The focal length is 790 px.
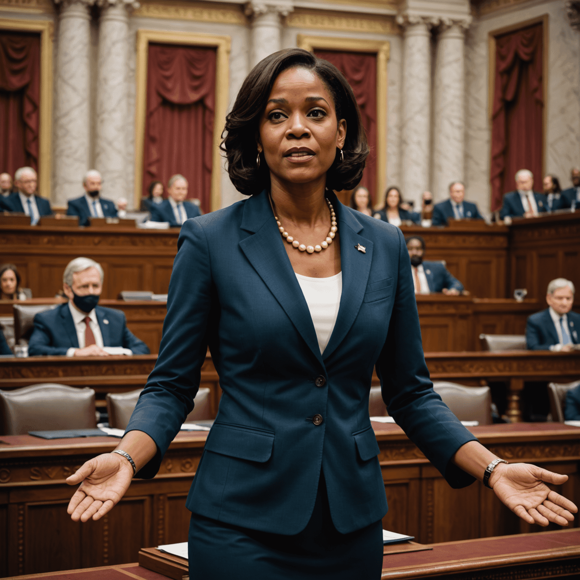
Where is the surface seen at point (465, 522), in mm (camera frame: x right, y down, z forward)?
(773, 1028, 3498)

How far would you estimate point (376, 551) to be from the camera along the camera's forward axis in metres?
1.32

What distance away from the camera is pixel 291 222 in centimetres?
143

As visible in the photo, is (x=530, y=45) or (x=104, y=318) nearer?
(x=104, y=318)

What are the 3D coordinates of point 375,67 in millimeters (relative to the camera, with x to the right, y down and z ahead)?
(1470, -3849, 13680)

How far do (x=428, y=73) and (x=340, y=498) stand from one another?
42.4 feet

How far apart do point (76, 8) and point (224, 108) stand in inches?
107

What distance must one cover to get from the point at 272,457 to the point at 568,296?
20.1ft

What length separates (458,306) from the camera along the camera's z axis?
25.2 feet

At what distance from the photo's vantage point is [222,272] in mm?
1316

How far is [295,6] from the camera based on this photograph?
13.2 metres

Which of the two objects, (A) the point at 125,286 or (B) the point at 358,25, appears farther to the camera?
(B) the point at 358,25

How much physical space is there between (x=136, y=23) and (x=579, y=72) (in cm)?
696

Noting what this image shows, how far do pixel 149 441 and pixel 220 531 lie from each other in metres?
0.18

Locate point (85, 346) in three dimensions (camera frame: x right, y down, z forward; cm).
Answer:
(-147, 41, 570)

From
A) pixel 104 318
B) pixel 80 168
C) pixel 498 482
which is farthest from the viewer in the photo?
pixel 80 168

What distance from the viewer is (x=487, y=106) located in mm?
13633

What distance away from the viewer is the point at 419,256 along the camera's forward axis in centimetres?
810

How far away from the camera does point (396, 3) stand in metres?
13.6

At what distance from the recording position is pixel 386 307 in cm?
138

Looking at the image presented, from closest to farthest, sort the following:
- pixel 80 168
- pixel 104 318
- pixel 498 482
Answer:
pixel 498 482 → pixel 104 318 → pixel 80 168

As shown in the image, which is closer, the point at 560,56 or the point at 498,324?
the point at 498,324

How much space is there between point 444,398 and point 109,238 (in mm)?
5337
